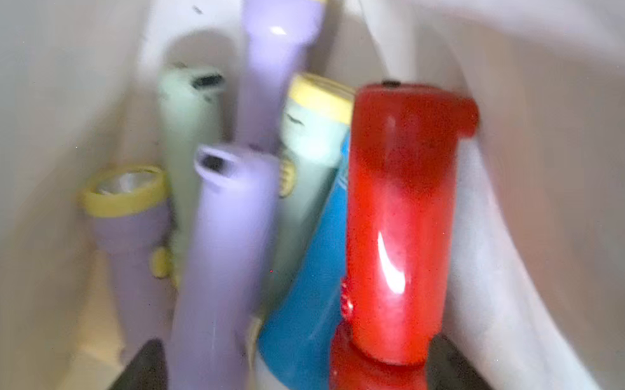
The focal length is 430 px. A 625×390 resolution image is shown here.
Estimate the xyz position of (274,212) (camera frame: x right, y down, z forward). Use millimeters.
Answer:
(-17, 6, 187)

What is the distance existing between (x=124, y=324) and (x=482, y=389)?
0.198 meters

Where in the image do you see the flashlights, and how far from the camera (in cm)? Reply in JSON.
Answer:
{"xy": [395, 235], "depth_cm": 13.8}

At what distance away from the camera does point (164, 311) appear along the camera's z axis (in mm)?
234

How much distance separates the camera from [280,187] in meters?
0.187

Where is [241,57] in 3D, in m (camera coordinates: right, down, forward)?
(-0.039, -0.070, 0.220)

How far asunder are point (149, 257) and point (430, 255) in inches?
5.75

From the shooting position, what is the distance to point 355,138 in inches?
5.55

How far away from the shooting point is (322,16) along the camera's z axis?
19.5cm

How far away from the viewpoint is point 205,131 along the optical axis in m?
0.211

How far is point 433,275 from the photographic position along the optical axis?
142mm

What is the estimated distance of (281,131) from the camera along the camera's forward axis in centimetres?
19.5

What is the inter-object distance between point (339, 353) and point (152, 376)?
0.079 meters

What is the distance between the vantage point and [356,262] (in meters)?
0.146
